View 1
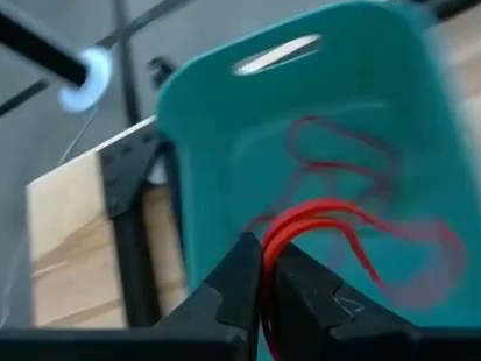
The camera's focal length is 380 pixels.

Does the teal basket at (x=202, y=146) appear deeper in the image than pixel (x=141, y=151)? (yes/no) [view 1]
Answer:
no
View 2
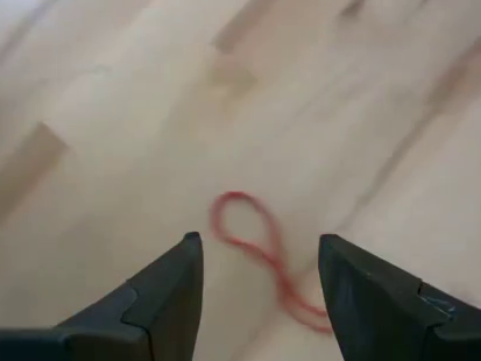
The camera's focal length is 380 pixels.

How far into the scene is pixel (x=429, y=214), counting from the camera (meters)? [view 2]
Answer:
0.20 m
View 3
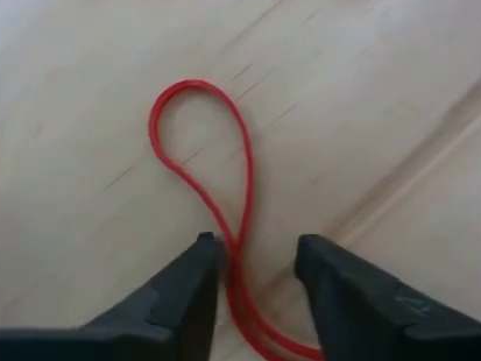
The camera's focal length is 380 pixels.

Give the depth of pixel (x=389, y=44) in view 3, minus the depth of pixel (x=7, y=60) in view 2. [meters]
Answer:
-0.13 m
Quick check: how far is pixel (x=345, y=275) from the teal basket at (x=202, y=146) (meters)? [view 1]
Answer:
0.12 m
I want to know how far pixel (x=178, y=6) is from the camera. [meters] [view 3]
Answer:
0.09 m
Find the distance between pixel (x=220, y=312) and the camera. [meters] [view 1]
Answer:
0.06 m
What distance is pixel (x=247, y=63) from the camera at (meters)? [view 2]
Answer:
0.21 m
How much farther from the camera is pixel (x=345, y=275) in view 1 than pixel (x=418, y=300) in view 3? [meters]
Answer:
0.16 m
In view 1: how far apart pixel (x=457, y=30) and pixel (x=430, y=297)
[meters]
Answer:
0.16 m
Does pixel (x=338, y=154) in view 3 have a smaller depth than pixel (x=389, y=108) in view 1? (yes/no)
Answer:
yes
